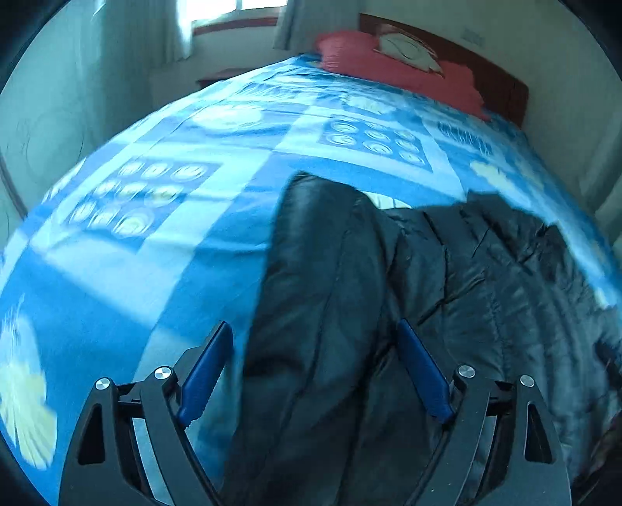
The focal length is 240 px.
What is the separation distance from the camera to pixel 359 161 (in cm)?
25.3

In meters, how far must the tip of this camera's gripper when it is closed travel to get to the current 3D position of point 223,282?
0.057

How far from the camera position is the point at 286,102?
0.385 meters

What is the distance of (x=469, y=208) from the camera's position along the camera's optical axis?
18.8 cm

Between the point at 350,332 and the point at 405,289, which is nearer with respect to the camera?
the point at 350,332

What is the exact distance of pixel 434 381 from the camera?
0.070 m

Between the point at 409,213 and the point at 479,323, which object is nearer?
the point at 479,323

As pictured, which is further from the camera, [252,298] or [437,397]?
[252,298]

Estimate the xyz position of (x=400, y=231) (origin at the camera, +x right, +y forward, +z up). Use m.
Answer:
(0.057, 0.146, 0.018)

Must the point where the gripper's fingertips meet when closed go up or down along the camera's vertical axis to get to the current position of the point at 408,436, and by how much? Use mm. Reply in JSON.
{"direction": "down", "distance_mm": 47}

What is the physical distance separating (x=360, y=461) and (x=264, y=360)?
2.48 inches

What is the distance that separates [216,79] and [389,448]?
150.3 cm

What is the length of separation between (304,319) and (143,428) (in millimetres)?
103

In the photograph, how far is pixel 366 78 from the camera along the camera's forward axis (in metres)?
0.722

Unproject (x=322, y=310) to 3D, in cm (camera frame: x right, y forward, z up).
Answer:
(0.4, 9.8, -2.1)

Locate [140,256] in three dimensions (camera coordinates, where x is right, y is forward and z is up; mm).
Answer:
(-122, 136, 2)

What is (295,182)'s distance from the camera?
12.8 centimetres

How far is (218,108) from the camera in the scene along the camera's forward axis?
1.144 ft

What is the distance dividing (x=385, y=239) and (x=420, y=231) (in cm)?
4.6

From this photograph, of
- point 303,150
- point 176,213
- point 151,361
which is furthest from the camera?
point 303,150

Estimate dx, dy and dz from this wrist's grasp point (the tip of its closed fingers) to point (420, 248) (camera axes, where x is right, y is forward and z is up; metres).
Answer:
(0.071, 0.015, 0.042)

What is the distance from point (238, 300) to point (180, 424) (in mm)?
83

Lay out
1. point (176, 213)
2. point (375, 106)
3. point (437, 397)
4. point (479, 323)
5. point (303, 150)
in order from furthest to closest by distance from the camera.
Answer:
point (375, 106)
point (303, 150)
point (176, 213)
point (479, 323)
point (437, 397)

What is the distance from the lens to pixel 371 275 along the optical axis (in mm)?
114

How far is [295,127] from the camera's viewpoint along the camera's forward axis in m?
0.300

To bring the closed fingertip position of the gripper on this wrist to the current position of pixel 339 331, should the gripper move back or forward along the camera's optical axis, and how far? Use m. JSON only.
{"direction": "back", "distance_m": 0.033}

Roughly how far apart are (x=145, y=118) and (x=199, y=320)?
0.455 metres
